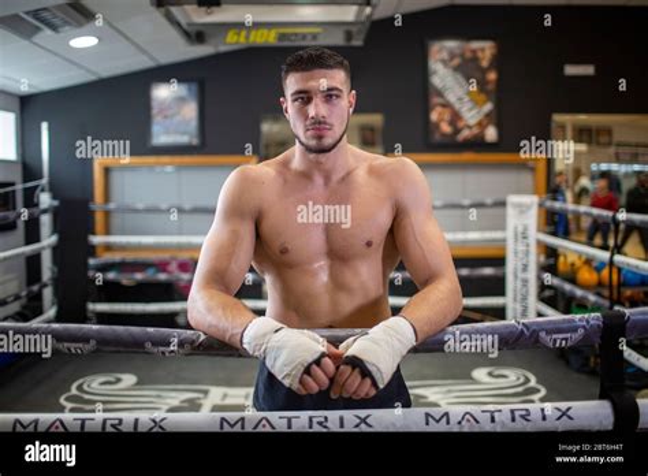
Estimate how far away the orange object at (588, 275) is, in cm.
287.9
